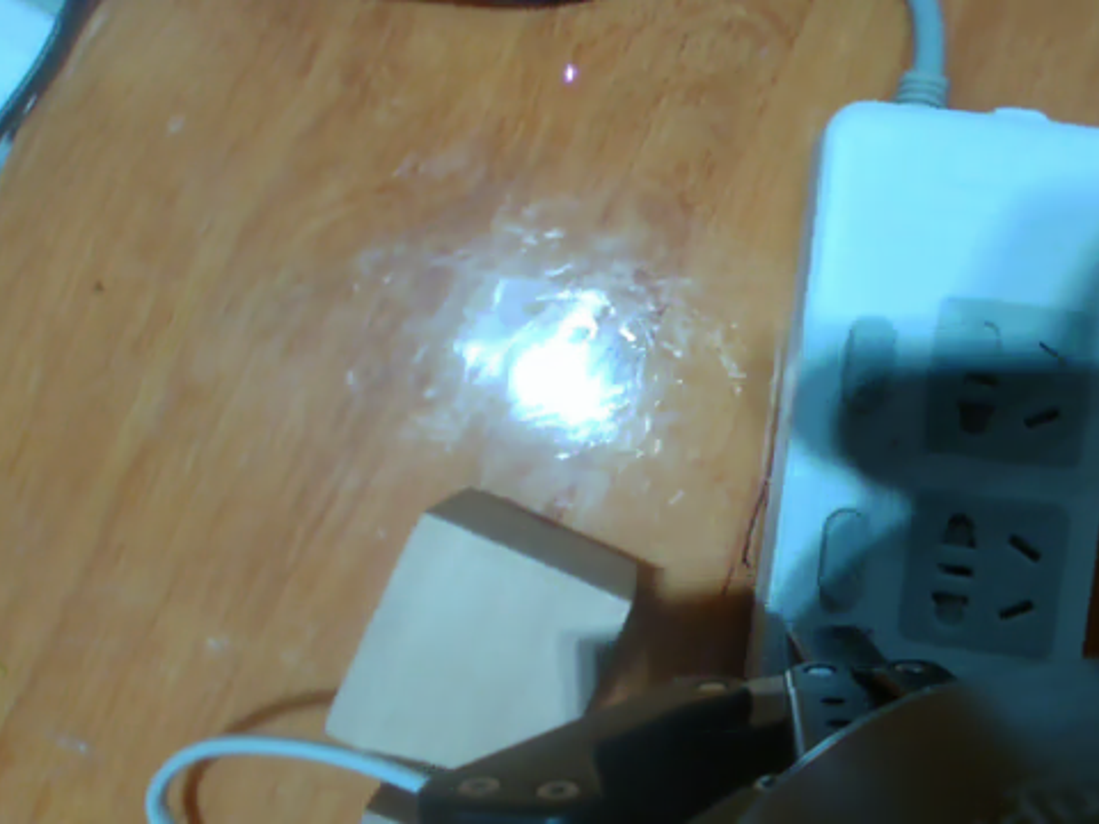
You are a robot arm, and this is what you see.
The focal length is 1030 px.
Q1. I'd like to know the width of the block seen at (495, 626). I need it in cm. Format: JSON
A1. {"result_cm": 4.7}

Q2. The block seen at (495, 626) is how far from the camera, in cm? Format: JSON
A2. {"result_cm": 21.3}

